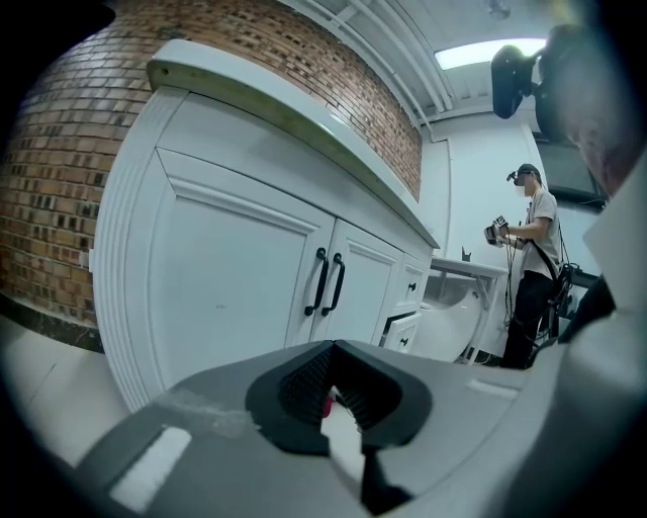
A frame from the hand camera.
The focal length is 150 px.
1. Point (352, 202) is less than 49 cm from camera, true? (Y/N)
Y
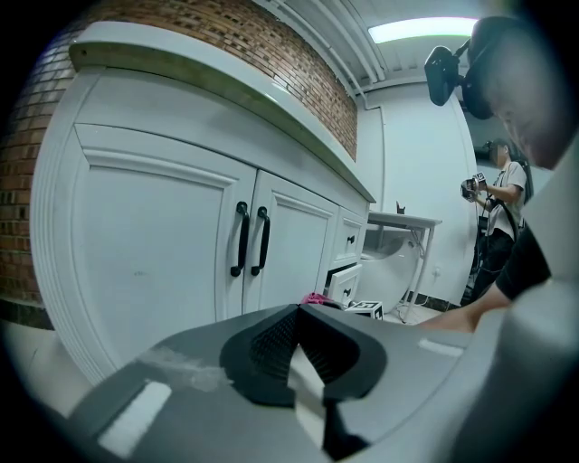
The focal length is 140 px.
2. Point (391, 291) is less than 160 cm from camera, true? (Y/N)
Y
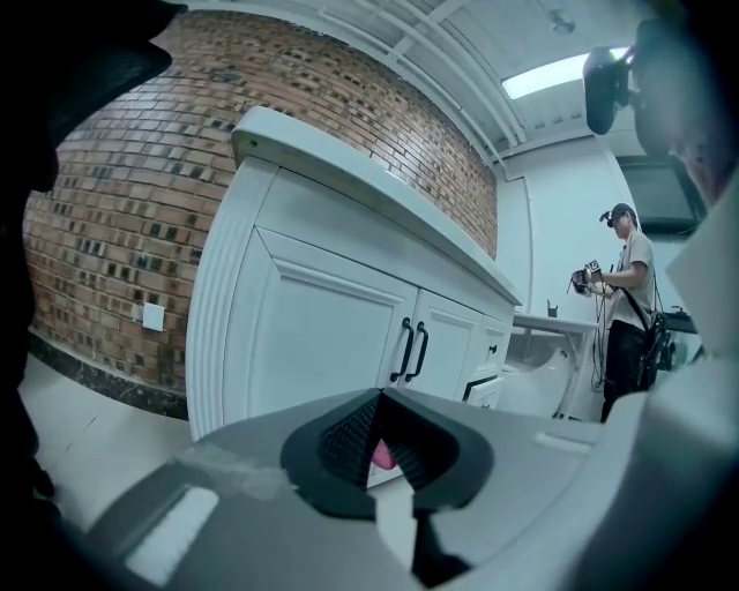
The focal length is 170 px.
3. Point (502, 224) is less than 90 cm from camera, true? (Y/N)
N
